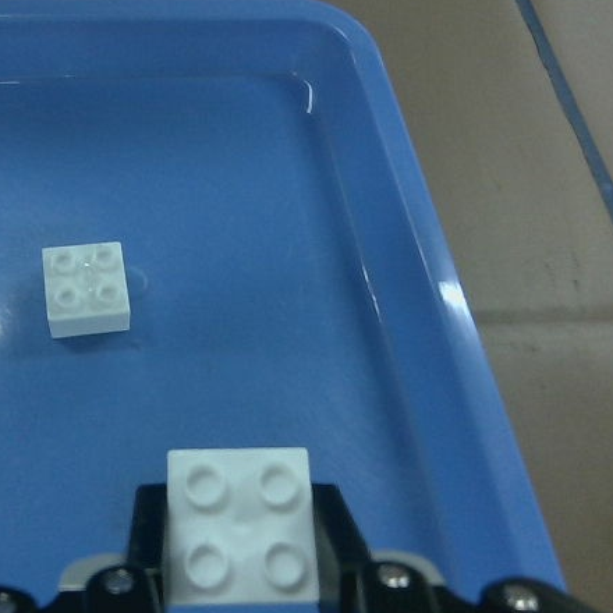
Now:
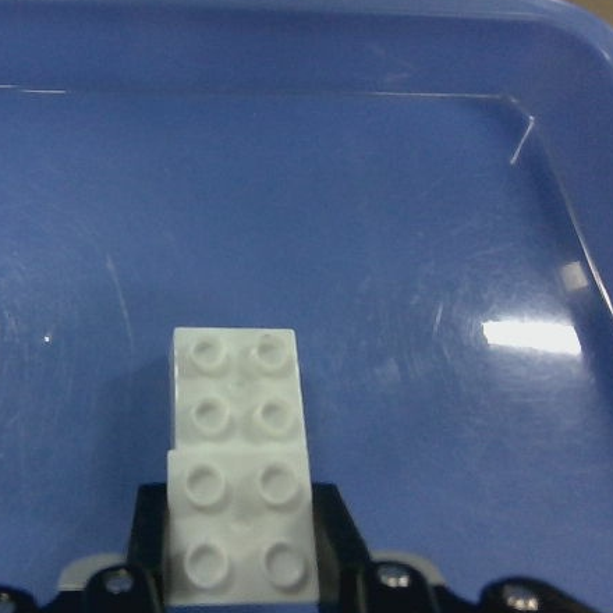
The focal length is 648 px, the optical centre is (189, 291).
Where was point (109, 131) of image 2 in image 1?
[8, 110]
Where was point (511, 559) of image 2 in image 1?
[269, 369]
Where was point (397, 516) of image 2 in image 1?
[196, 347]
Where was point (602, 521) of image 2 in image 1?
[331, 346]
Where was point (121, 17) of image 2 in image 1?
[9, 30]
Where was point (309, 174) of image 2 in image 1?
[151, 134]
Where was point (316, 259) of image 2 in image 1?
[152, 191]
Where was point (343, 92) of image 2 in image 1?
[178, 75]
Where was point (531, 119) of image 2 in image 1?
[314, 88]
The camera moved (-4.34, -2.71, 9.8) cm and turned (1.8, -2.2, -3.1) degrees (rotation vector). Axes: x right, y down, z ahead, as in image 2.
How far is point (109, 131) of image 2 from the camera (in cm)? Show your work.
Match in image 1: (8, 110)
Lens distortion: small
With the camera's turn undone = (8, 110) rotated by (-1.8, 2.2, 3.1) degrees = (45, 125)
Parallax in x = 45 − 109 = -64 px
Pixels from centre = 45 − 189 = -144 px
Depth = (focal length × move right − pixels from centre × move ahead) / parallax = (648 × (-4.34) − (-144) × 9.8) / (-64) = (-2812.32 − (-1411.2)) / (-64) = -1401.12 / (-64) = 21.9 cm
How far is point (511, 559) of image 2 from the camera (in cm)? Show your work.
Match in image 1: (269, 369)
Lens distortion: small
With the camera's turn undone = (269, 369) rotated by (-1.8, 2.2, 3.1) degrees = (290, 395)
Parallax in x = 290 − 511 = -221 px
Pixels from centre = 290 − 189 = 101 px
Depth = (focal length × move right − pixels from centre × move ahead) / parallax = (648 × (-4.34) − 101 × 9.8) / (-221) = (-2812.32 − 989.8) / (-221) = -3802.12 / (-221) = 17.2 cm
